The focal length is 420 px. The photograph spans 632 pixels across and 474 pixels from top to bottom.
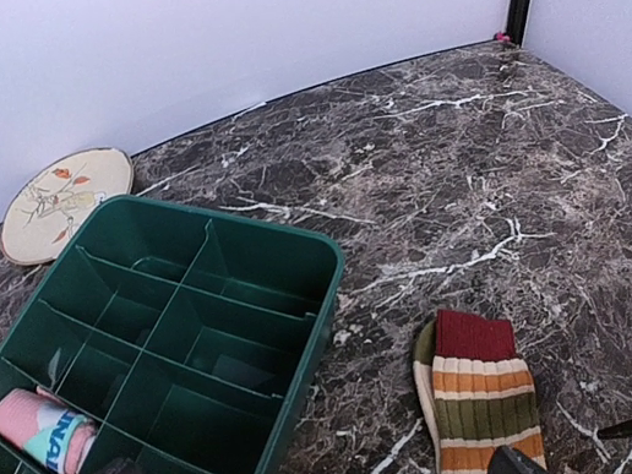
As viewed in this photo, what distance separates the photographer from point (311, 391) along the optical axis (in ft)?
1.037

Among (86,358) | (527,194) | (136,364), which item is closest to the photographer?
(136,364)

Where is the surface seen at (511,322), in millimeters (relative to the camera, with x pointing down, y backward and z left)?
(74, -339, -173)

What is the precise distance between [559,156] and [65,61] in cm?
64.1

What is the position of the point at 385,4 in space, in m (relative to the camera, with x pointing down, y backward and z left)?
(-0.375, -0.602, -0.112)

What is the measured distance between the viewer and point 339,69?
64.7 cm

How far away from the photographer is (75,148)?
1.672 feet

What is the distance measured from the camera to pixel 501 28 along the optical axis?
0.759 meters

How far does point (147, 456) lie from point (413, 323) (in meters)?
0.247

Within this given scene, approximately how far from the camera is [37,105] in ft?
1.451

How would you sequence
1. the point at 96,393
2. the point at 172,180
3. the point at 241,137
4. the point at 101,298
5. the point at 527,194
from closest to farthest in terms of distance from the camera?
the point at 96,393, the point at 101,298, the point at 527,194, the point at 172,180, the point at 241,137

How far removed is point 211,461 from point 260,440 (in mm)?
42

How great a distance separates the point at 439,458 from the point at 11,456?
0.353 metres

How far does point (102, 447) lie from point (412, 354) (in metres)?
0.249

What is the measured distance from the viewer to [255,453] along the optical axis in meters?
0.283

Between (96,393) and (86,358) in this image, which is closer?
(96,393)

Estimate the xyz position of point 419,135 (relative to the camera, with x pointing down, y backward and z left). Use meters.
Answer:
(-0.131, -0.520, -0.133)

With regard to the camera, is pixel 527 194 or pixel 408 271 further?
pixel 527 194

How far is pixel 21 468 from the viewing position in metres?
0.265

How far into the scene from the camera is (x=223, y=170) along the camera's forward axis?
1.643 feet

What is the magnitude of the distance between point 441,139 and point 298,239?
292mm

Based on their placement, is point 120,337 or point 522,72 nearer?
point 120,337

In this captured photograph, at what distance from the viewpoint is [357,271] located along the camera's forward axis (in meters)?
0.389
